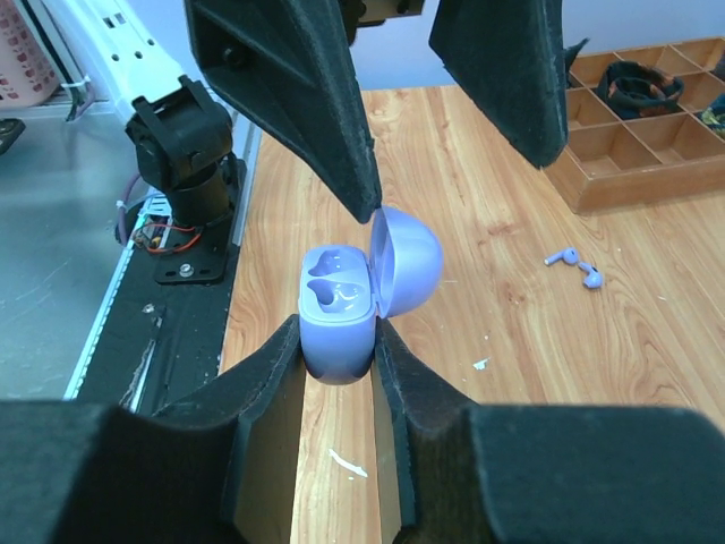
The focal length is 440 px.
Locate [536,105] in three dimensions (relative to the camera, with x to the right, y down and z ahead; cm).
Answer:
(5.6, -5.1, 13.8)

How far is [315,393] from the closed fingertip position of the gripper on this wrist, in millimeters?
232

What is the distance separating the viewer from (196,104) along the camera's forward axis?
39.7cm

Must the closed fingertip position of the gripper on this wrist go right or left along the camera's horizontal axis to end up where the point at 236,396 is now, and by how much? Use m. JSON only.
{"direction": "left", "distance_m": 0.017}

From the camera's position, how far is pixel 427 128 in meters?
0.608

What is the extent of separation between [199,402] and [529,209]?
1.574 feet

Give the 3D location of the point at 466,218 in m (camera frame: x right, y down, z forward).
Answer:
(0.119, -0.057, 0.490)

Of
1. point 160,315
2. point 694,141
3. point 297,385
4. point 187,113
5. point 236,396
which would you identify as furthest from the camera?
point 694,141

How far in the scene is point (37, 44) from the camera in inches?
25.81

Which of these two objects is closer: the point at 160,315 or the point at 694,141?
the point at 160,315

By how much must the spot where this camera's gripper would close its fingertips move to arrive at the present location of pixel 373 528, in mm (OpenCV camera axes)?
(16, 157, 149)

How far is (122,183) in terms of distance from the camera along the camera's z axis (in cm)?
55.6

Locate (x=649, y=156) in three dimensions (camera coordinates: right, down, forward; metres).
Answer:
(0.318, -0.123, 0.477)

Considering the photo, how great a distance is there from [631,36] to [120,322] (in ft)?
2.607

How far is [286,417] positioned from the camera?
3.94 inches

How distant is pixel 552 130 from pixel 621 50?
0.641m

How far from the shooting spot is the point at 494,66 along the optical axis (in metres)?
0.148

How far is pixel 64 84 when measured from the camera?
2.182 ft

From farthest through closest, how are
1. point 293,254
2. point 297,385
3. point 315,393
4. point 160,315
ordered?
point 293,254, point 160,315, point 315,393, point 297,385

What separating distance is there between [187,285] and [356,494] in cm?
25.9

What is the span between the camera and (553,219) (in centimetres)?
48.2

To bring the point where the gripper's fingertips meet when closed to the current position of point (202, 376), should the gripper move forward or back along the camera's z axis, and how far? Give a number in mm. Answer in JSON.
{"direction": "forward", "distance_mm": 229}

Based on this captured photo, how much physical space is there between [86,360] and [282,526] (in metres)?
0.371

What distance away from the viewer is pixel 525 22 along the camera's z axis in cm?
13.2

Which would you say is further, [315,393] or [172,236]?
[172,236]

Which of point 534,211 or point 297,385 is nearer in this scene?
point 297,385

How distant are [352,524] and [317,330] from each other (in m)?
0.249
